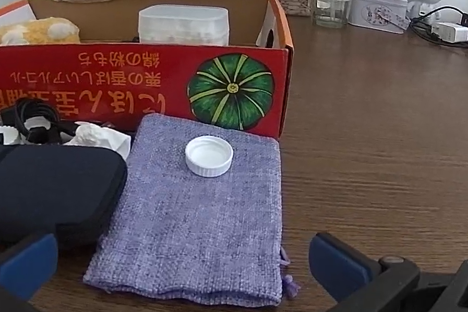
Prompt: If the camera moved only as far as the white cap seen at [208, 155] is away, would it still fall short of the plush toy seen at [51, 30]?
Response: Yes.

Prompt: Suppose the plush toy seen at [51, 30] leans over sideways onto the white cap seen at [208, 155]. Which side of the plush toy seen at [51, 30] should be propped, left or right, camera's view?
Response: Right.

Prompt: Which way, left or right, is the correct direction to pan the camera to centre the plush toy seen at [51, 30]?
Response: Left.

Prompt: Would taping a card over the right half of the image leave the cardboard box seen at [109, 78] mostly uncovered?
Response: Yes.

